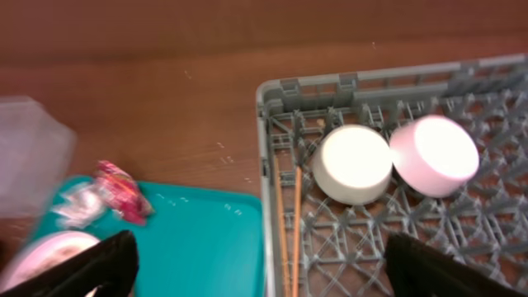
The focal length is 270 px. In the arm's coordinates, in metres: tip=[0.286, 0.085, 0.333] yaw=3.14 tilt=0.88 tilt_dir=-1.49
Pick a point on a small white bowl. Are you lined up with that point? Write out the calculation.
Small white bowl: at (352, 163)
Where the gripper would land if it went straight down: (282, 268)
Error right in the picture ≈ 0.101 m
Error up in the picture ≈ 0.132 m
Picture right, in the arm's axes = (cos(yaw), sin(yaw)) = (cos(3.14), sin(3.14)) = (-1.000, 0.002)
Picture up, in the arm's axes = (-sin(yaw), cos(yaw)) = (-0.002, -1.000)
Move = error right × picture right + error up × picture up = 0.101 × (-1.000, 0.002) + 0.132 × (-0.002, -1.000) = (-0.101, -0.132) m
Goal = tip + move = (0.286, 0.085) + (-0.101, -0.132) = (0.185, -0.047) m
Distance to move = √((-0.101)² + (-0.132)²) = 0.166 m
Lined up (within 0.02 m)? 0.166 ≥ 0.02, so no
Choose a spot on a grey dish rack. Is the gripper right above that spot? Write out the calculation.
Grey dish rack: at (472, 223)
Where the gripper would land if it went straight down: (282, 268)
Error right in the picture ≈ 0.282 m
Error up in the picture ≈ 0.061 m
Picture right, in the arm's axes = (cos(yaw), sin(yaw)) = (cos(3.14), sin(3.14)) = (-1.000, 0.002)
Picture up, in the arm's axes = (-sin(yaw), cos(yaw)) = (-0.002, -1.000)
Move = error right × picture right + error up × picture up = 0.282 × (-1.000, 0.002) + 0.061 × (-0.002, -1.000) = (-0.282, -0.060) m
Goal = tip + move = (0.286, 0.085) + (-0.282, -0.060) = (0.004, 0.025) m
Distance to move = √((-0.282)² + (-0.060)²) = 0.288 m
Lined up (within 0.02 m)? 0.288 ≥ 0.02, so no
